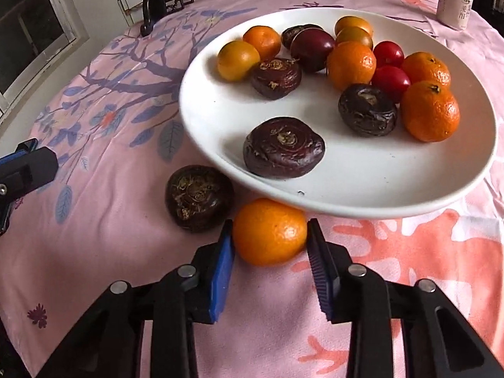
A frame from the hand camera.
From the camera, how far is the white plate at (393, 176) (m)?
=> Approximately 0.132m.
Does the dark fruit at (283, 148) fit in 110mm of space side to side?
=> Yep.
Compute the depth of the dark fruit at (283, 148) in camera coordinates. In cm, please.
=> Approximately 12.4cm.
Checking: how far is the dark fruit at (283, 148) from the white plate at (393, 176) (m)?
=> Approximately 0.069m.
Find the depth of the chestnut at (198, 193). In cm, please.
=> Approximately 12.6cm.
